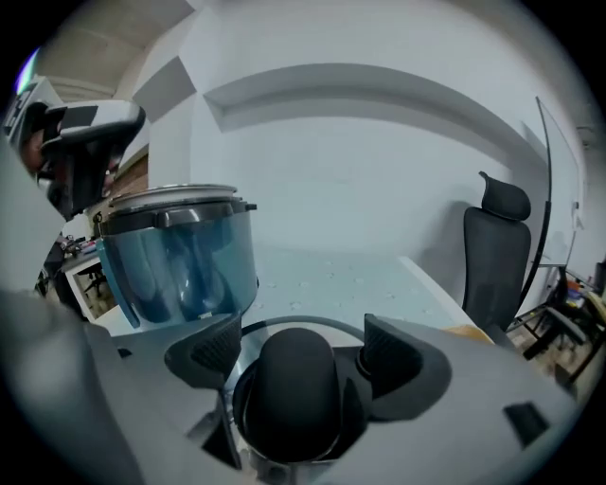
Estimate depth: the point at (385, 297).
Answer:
28.5 cm.
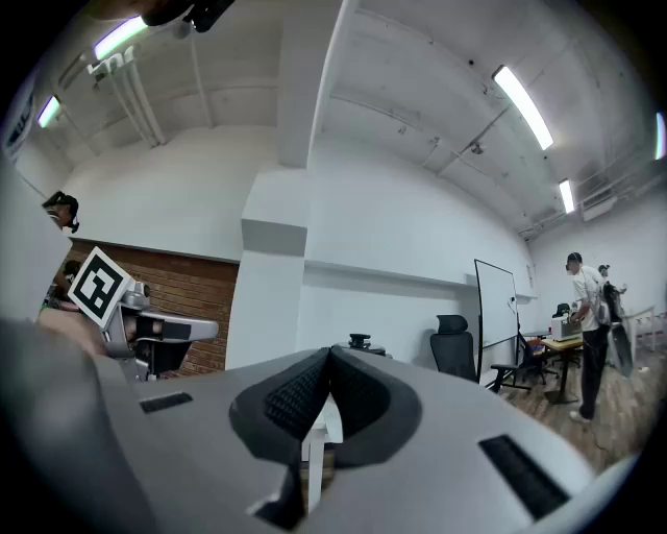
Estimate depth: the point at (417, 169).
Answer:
166.9 cm.
